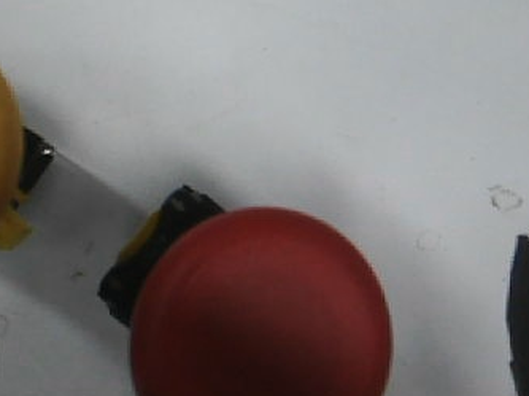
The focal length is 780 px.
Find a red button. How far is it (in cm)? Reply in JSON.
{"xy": [264, 336], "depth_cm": 11.1}
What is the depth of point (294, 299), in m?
0.113
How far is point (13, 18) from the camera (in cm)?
18.1
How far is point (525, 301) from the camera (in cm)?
10.6
